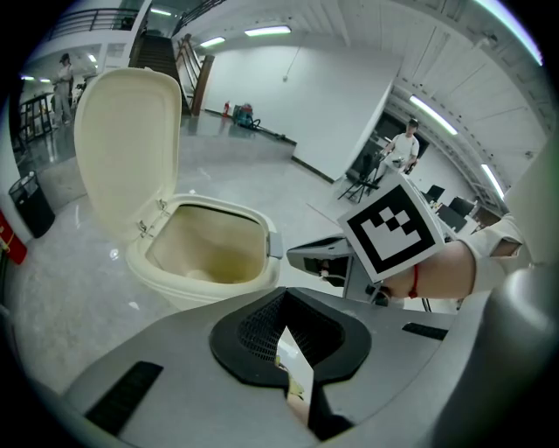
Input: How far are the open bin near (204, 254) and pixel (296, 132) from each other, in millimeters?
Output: 2831 mm
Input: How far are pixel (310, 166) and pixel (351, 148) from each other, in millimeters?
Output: 862 mm
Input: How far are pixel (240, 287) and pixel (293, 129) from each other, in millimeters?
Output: 3010 mm
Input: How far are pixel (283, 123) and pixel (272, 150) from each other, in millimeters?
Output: 1050 mm
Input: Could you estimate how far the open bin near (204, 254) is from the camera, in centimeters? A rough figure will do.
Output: 41 cm
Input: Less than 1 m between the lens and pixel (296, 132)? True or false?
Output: False
